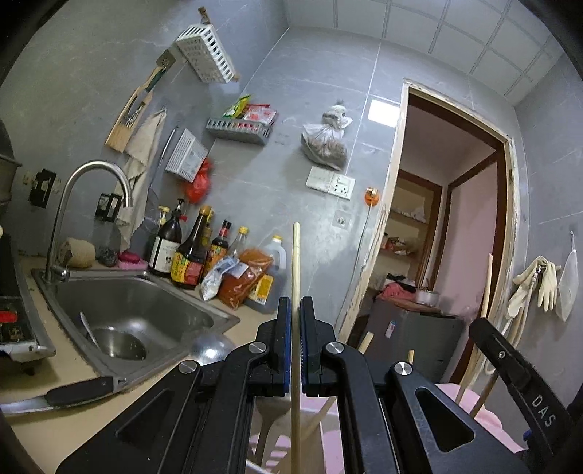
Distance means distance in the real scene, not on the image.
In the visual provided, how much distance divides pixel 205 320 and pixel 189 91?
0.756m

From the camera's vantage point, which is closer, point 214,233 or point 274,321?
point 274,321

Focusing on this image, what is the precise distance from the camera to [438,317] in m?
1.042

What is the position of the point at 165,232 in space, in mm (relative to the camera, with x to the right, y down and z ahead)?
(-408, -45, 635)

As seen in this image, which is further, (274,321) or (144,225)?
(144,225)

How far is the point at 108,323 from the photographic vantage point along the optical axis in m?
0.397

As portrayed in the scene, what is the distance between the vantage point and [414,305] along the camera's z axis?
1.245 m

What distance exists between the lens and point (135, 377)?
184mm

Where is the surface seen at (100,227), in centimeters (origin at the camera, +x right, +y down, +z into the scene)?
(-54.4, -5.3, 45.7)

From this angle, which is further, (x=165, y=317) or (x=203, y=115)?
(x=203, y=115)

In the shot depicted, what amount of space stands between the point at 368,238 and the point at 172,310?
2.233ft

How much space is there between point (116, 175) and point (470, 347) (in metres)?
1.423

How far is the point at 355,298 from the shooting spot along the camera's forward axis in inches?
30.01

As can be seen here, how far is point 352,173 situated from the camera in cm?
79.4

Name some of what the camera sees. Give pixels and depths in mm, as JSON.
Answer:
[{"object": "shiny steel sink", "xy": [139, 314], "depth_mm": 512}]

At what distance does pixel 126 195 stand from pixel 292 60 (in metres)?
1.086

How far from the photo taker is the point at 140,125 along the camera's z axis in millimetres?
469

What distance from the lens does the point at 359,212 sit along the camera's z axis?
0.781 meters
